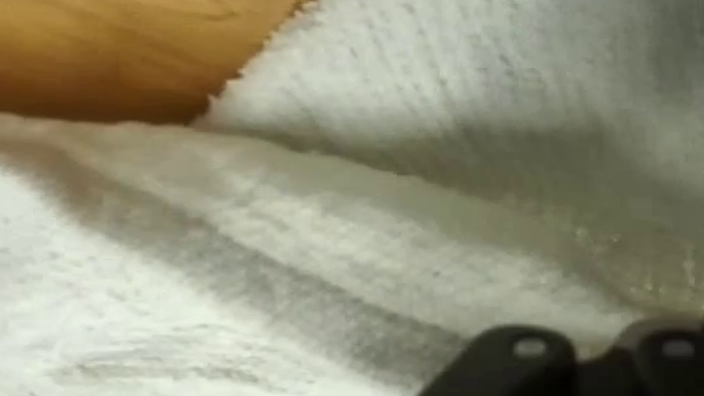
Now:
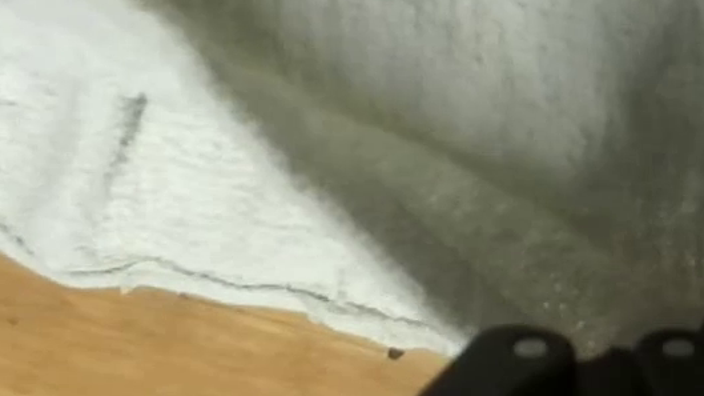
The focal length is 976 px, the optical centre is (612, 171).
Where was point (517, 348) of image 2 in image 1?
on the gripper
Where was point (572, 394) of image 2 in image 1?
on the gripper
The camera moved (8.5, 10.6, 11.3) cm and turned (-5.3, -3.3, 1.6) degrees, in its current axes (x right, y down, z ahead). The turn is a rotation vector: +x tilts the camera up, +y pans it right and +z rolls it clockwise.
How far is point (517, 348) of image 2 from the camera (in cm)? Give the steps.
Same point in image 1: it moves with the camera, so can't triangulate
Depth by eye ≈ 12.4 cm
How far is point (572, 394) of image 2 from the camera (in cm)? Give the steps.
Same point in image 1: it moves with the camera, so can't triangulate
Depth by eye ≈ 11.6 cm
